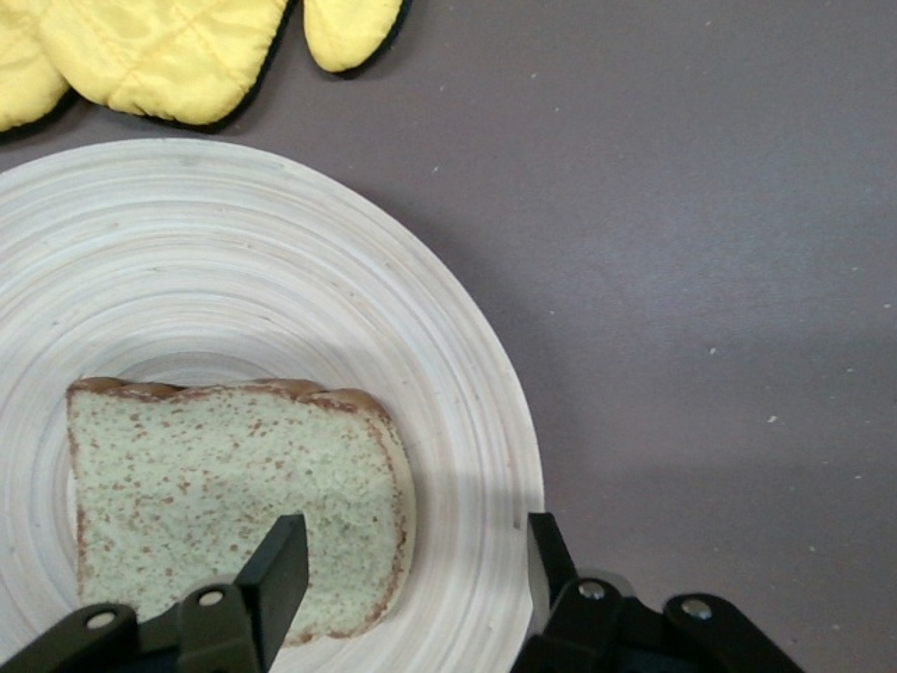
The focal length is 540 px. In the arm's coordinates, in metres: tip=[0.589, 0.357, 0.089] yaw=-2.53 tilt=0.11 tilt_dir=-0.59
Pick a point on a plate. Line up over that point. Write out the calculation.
Plate: at (251, 281)
Spot straight below the gripper: (431, 478)
Error right in the image ≈ -0.076 m
Error up in the image ≈ 0.084 m
Image right, in the arm's axes = (cos(yaw), sin(yaw)) = (cos(-2.53), sin(-2.53)) = (-0.819, -0.574)
Image up, in the arm's axes = (-sin(yaw), cos(yaw)) = (0.574, -0.819)
Move = error right × image right + error up × image up = -0.076 × (-0.819, -0.574) + 0.084 × (0.574, -0.819) = (0.110, -0.025) m
Target = tip + move = (0.589, 0.357) + (0.110, -0.025) = (0.699, 0.332) m
Distance to move = √(0.110² + (-0.025)²) = 0.113 m
Already lined up (within 0.02 m)? 0.113 ≥ 0.02, so no
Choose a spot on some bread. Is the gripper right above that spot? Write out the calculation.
Bread: at (209, 491)
Spot straight below the gripper: (431, 478)
Error right in the image ≈ -0.092 m
Error up in the image ≈ -0.005 m
Image right, in the arm's axes = (cos(yaw), sin(yaw)) = (cos(-2.53), sin(-2.53)) = (-0.819, -0.574)
Image up, in the arm's axes = (-sin(yaw), cos(yaw)) = (0.574, -0.819)
Move = error right × image right + error up × image up = -0.092 × (-0.819, -0.574) + (-0.005) × (0.574, -0.819) = (0.072, 0.057) m
Target = tip + move = (0.589, 0.357) + (0.072, 0.057) = (0.661, 0.414) m
Distance to move = √(0.072² + 0.057²) = 0.092 m
Lined up (within 0.02 m)? 0.092 ≥ 0.02, so no
